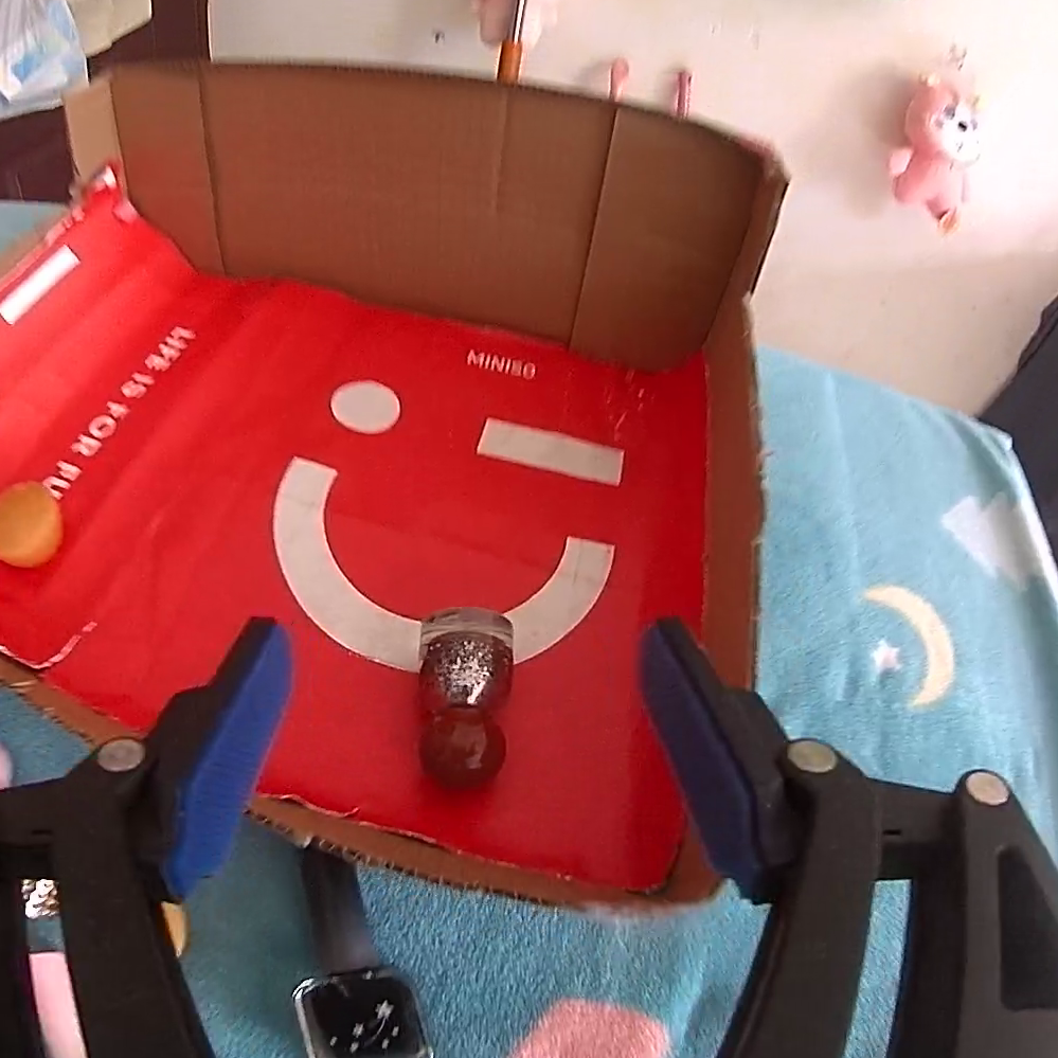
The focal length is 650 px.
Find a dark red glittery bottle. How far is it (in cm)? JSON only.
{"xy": [465, 701], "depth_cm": 18.9}
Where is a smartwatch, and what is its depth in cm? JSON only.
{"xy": [357, 1014], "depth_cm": 12.4}
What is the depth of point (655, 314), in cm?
30.8
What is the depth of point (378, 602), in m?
0.232
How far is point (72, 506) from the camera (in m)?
0.244
